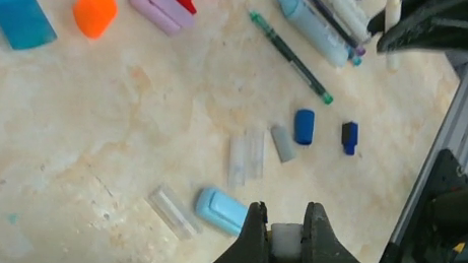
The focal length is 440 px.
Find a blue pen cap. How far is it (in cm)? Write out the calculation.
Position in the image: (25, 26)
Edges: (2, 30), (41, 9)
Size in pixels = √((41 - 2)² + (30 - 9)²) = 44 px
True size ≈ 2.5 cm
Distance from the camera = focal length · true size / size in pixels = 440 · 2.5 / 44 = 25.0 cm
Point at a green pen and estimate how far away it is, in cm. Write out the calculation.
Position in the image: (258, 19)
Edges: (250, 11), (331, 103)
Size in pixels = √((331 - 250)² + (103 - 11)²) = 123 px
True size ≈ 11.8 cm
Distance from the camera = focal length · true size / size in pixels = 440 · 11.8 / 123 = 42.2 cm
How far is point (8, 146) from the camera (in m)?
0.25
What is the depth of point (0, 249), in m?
0.24
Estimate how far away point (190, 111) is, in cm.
33.6
